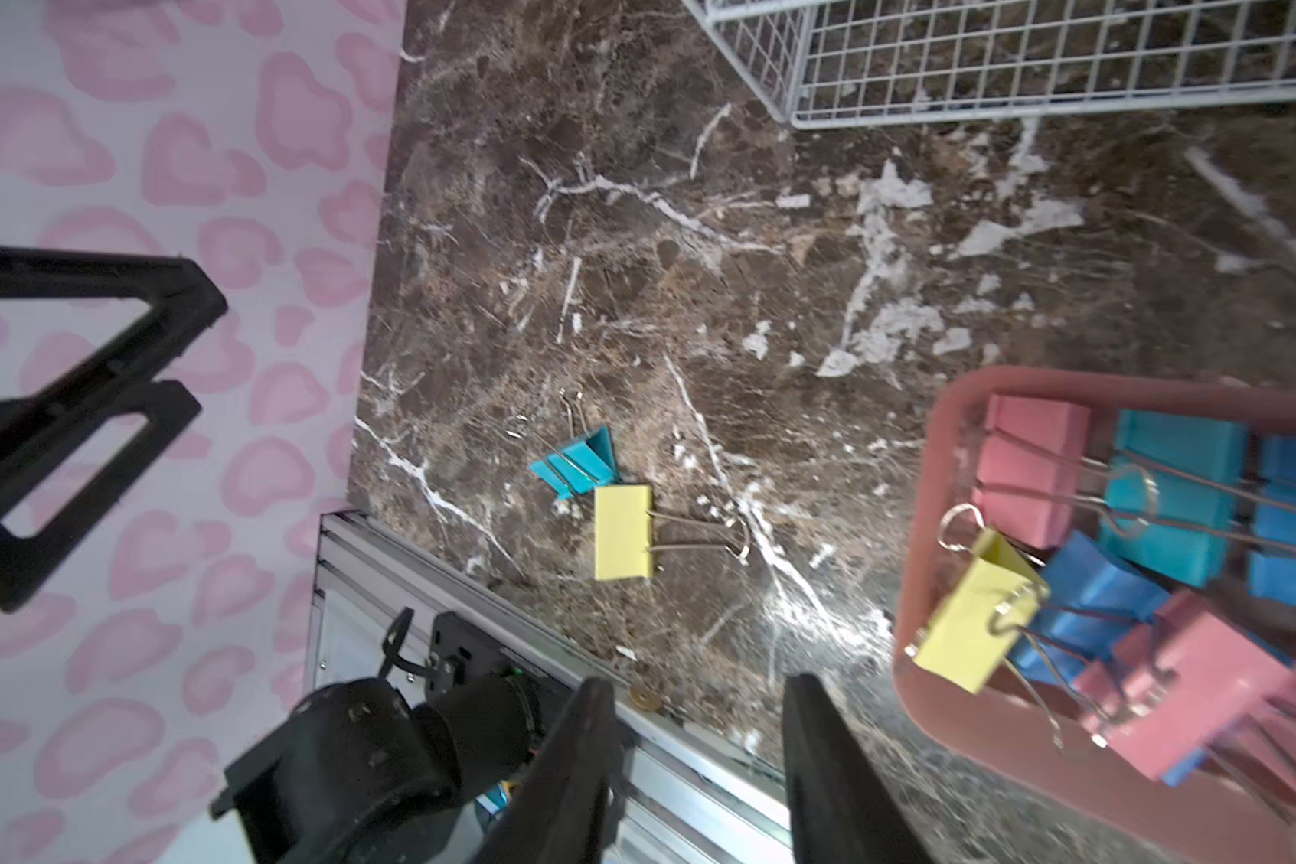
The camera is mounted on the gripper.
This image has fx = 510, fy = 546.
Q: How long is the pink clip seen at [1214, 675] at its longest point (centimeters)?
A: 5.2 cm
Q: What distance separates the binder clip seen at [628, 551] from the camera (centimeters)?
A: 30.2 cm
